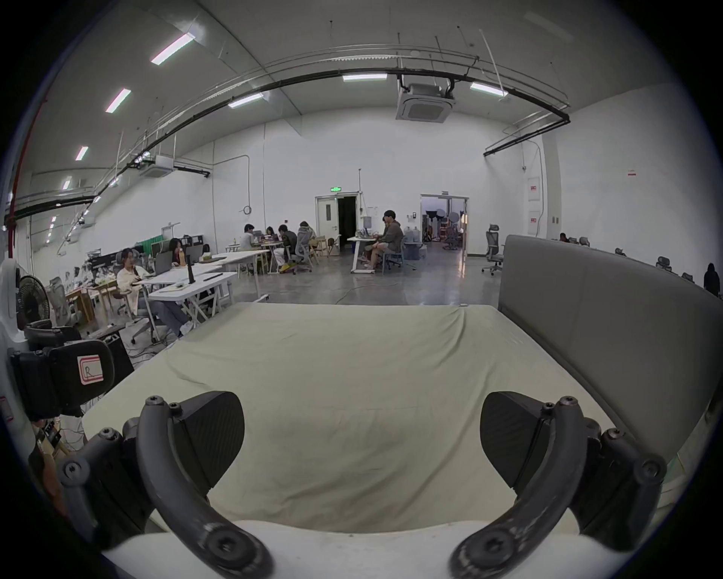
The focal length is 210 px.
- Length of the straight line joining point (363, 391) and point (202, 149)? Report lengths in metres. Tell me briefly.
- Close to 10.78 m.
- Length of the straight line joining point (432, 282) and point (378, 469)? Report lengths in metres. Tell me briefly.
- Close to 3.91 m.
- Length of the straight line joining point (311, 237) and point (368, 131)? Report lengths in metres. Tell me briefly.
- Close to 4.25 m.
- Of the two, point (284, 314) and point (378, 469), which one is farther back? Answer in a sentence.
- I think point (284, 314).
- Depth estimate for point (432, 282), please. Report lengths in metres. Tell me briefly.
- 4.02 m or so.
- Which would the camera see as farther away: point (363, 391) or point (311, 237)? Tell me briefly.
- Point (311, 237), by depth.
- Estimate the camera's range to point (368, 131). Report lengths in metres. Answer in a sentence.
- That's 5.95 m.
